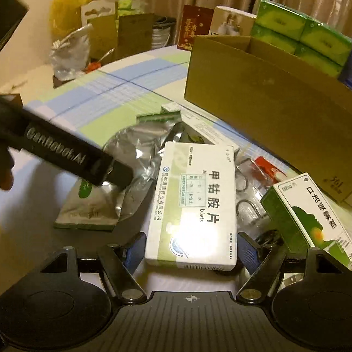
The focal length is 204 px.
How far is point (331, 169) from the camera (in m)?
0.247
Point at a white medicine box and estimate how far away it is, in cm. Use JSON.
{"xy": [196, 203], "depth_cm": 14.8}
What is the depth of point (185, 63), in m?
0.493
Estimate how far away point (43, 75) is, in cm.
94.2
